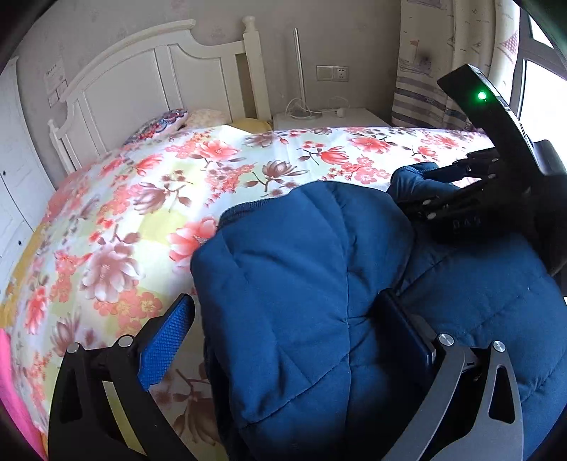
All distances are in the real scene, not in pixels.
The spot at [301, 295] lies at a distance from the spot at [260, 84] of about 41.2 in.
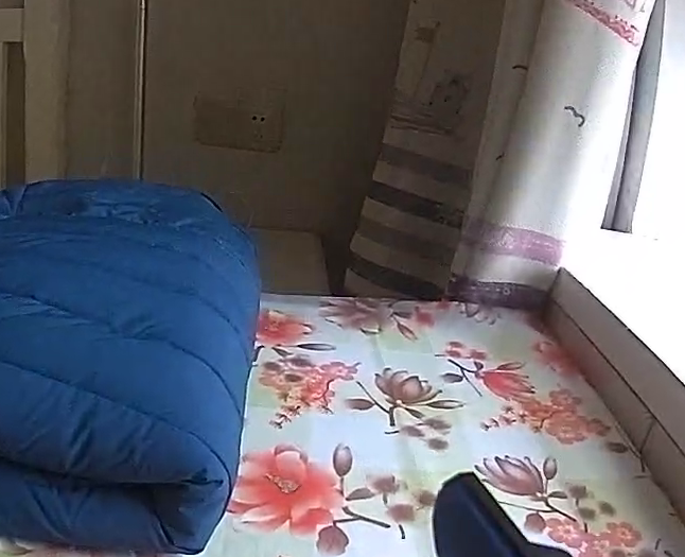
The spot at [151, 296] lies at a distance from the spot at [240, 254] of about 5.7 in.
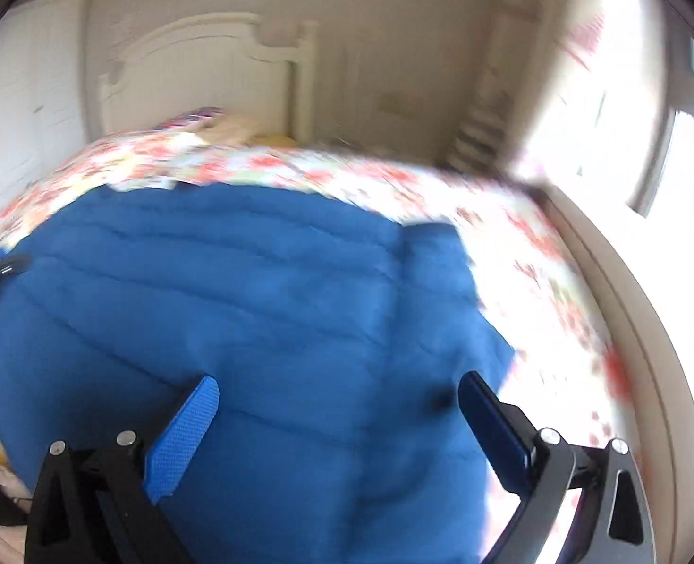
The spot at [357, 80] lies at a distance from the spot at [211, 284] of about 44.8 in.
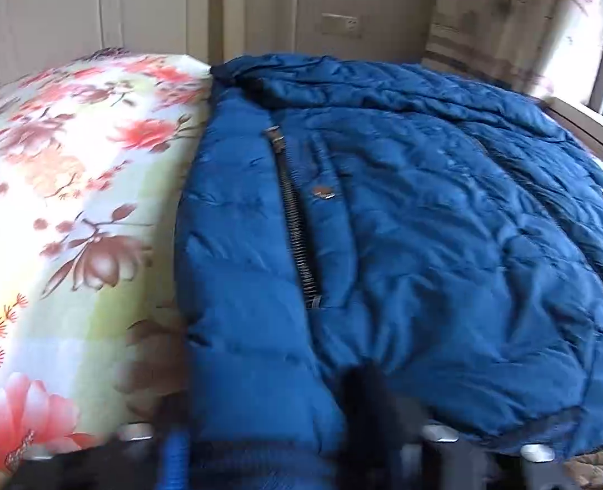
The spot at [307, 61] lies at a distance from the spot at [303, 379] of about 13.4 in.
